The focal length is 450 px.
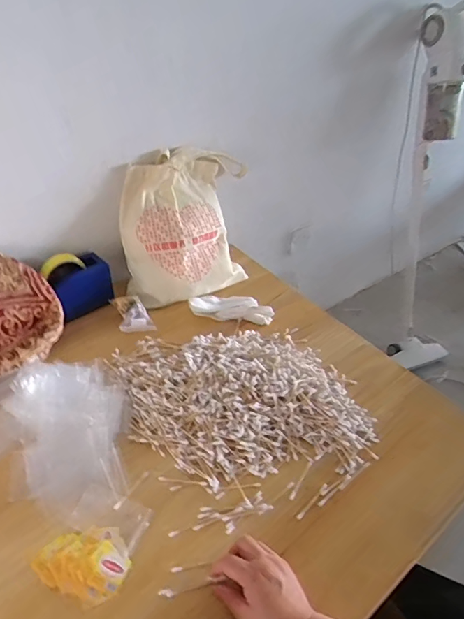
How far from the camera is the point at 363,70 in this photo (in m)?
1.061

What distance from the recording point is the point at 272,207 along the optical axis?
1.855 m

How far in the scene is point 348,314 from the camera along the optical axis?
6.309 feet

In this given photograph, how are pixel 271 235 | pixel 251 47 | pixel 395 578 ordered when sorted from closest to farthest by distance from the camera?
pixel 395 578 → pixel 251 47 → pixel 271 235

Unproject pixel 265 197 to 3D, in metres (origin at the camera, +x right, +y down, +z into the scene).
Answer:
(0.136, -0.460, 1.834)

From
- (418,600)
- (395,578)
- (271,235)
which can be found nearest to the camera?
(395,578)

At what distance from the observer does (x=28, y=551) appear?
56.9 centimetres

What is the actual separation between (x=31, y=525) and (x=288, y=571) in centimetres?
34.0

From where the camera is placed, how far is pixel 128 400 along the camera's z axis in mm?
755

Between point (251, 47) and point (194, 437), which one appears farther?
point (251, 47)

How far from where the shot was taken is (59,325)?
2.644ft

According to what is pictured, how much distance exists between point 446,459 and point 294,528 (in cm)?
31.1

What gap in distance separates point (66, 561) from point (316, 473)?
369mm

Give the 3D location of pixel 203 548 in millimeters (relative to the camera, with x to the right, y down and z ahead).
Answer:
(-39, 318, 595)

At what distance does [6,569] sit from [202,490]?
0.262m

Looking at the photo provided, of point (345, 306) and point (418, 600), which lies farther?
point (345, 306)

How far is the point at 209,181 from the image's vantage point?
39.20 inches

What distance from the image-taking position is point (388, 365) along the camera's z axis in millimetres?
912

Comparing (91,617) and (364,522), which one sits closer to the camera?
(91,617)

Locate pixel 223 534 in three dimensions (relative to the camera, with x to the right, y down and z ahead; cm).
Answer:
(-1.1, 30.7, 60.8)

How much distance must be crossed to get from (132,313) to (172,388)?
0.717ft

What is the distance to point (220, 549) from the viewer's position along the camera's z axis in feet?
1.944

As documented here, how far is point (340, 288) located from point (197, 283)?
1211 millimetres
